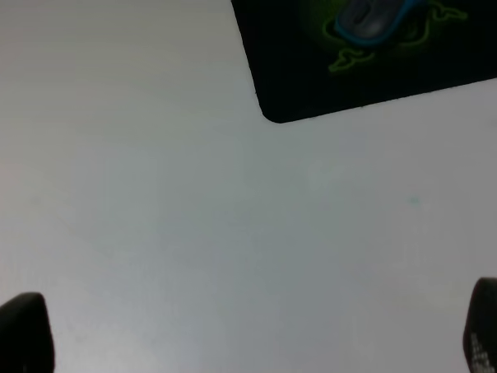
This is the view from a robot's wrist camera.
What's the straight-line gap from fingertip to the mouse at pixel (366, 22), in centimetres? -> 42.2
